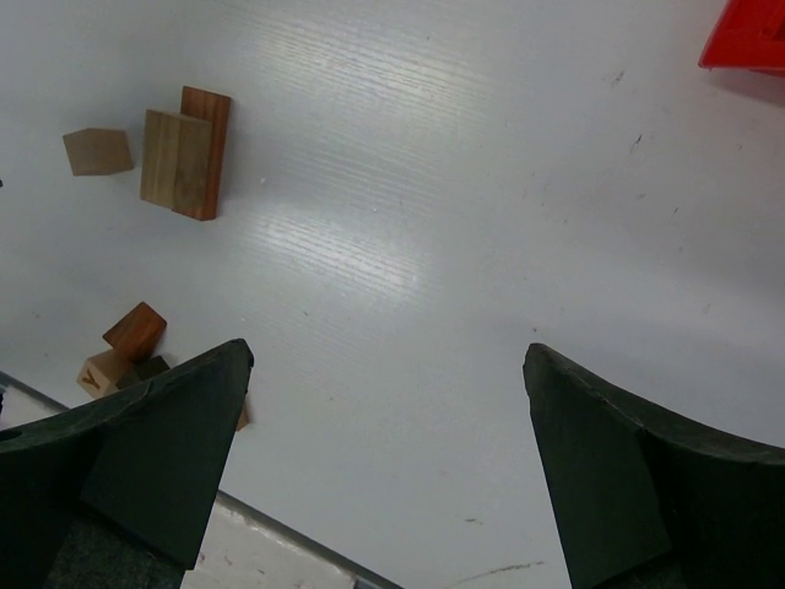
Distance from the claw tips to the red plastic bin at [748, 30] is estimated at 213 mm.
